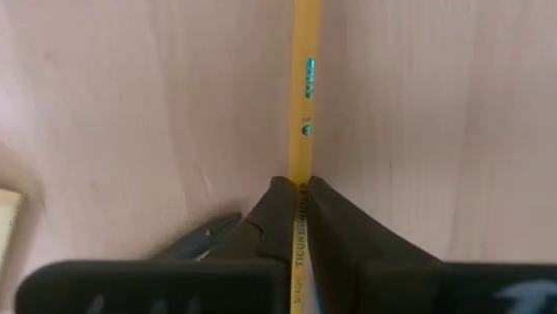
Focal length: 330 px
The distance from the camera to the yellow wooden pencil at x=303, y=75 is 3.6 in.
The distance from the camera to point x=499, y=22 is 3.7 in.
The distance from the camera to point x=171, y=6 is 3.8 in.
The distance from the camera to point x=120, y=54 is 4.1 in.
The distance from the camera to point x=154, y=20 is 3.9 in.
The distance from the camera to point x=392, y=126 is 4.2 in.
